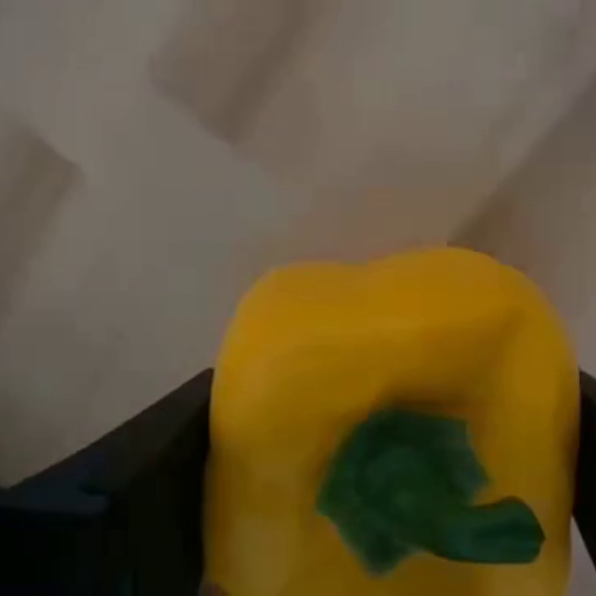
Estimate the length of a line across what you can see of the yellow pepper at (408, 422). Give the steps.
Actual span: about 5.9 cm
Opposite edges: (211, 422), (576, 422)
Span in the image = 576 - 211 = 365 px
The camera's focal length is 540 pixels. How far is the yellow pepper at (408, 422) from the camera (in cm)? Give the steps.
Distance = focal length * actual span / span in the image = 540 * 5.9 / 365 = 8.7 cm
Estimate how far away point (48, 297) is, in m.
0.15
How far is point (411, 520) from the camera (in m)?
0.08
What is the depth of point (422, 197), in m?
0.15
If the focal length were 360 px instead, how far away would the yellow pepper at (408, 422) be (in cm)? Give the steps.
Distance = focal length * actual span / span in the image = 360 * 5.9 / 365 = 5.8 cm
